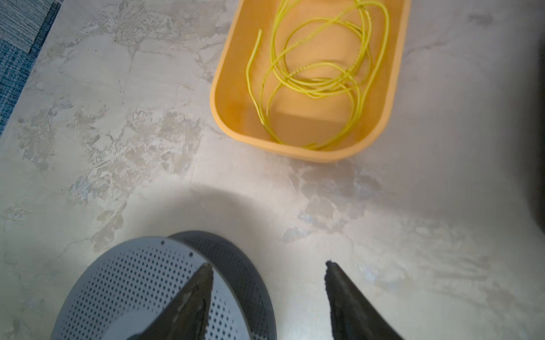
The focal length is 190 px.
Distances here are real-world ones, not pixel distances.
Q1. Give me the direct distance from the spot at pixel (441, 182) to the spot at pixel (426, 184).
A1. ~13 millimeters.

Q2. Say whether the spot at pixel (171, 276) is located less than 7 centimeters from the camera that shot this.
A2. No.

